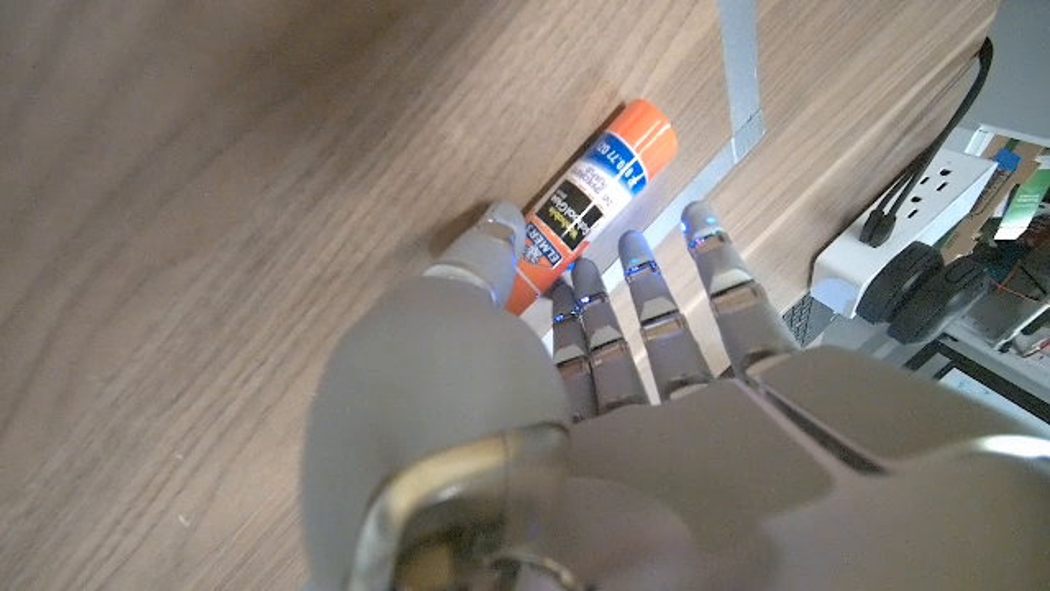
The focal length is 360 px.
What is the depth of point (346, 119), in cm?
11.1
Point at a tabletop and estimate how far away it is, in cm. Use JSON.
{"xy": [248, 197], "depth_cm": 11.0}
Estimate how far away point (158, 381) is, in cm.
12.7
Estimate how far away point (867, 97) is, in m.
0.239
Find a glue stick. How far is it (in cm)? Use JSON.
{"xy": [578, 202], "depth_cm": 14.5}
